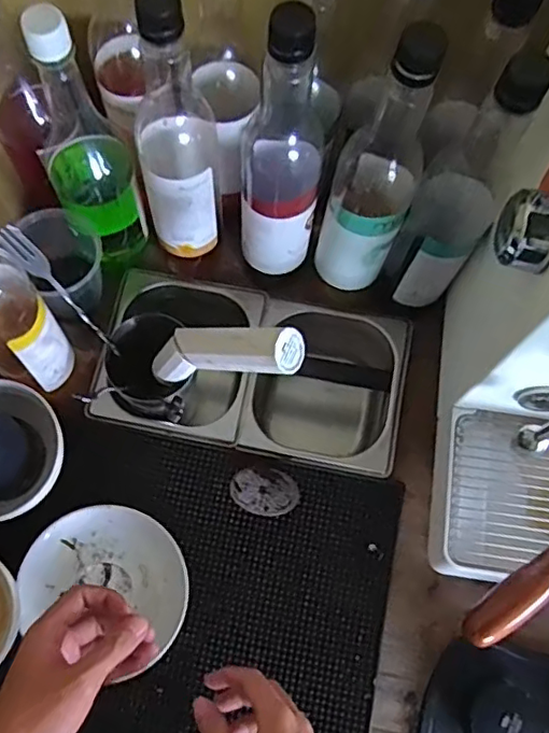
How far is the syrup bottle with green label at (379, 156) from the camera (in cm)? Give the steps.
Edges: (430, 22), (340, 291)
True size ≈ 23.1 cm
Apparent size = √((430 - 340)² + (291 - 22)²) = 284 px
Focal length ≈ 610 px
Depth = focal length · true size / apparent size = 610 · 23.1 / 284 = 49.6 cm
